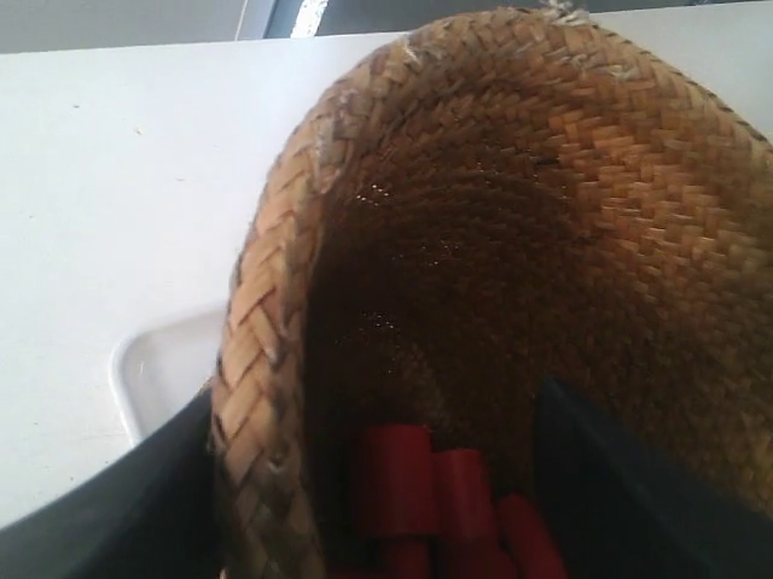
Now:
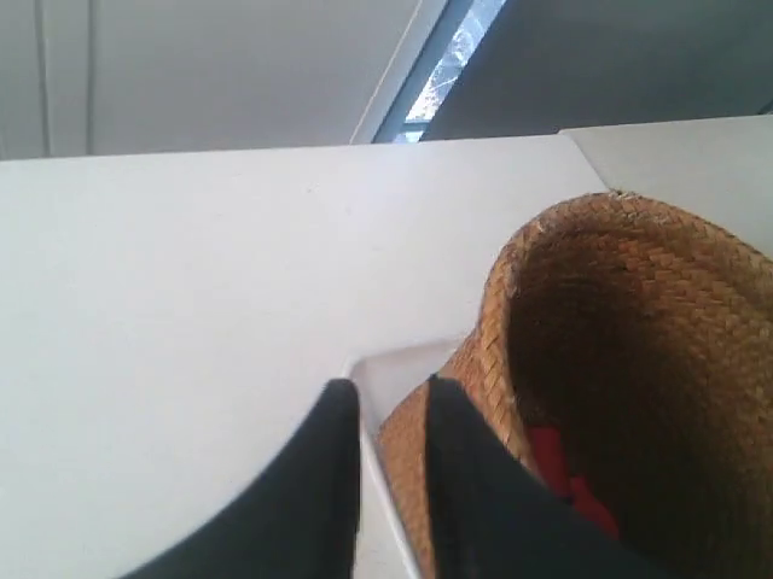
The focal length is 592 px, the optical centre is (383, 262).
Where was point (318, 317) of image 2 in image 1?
[75, 288]
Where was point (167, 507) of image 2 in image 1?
out of view
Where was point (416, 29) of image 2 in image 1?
out of view
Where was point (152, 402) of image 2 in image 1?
out of view
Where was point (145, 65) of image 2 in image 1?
out of view
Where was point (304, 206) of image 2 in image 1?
[60, 137]
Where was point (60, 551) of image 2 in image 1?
out of view
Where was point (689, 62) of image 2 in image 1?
out of view
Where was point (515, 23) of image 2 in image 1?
out of view
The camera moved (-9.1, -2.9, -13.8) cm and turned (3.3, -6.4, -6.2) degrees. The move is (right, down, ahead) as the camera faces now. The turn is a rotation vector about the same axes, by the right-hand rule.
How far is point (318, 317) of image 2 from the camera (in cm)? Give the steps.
In image 1: (75, 288)
Lens distortion: small
Corrected for the turn = (75, 288) rotated by (-3.3, 6.4, 6.2) degrees = (151, 292)
Parallax in x = 151 - 318 = -167 px
Pixels from centre = 151 - 383 = -232 px
Depth = (focal length · move right - pixels from centre · move ahead) / parallax = (592 · (-9.1) - (-232) · (-13.8)) / (-167) = (-5387.2 - 3201.6) / (-167) = -8588.8 / (-167) = 51.4 cm
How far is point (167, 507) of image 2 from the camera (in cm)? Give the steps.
In image 1: out of view, so can't triangulate
Depth by eye ≈ 39.7 cm
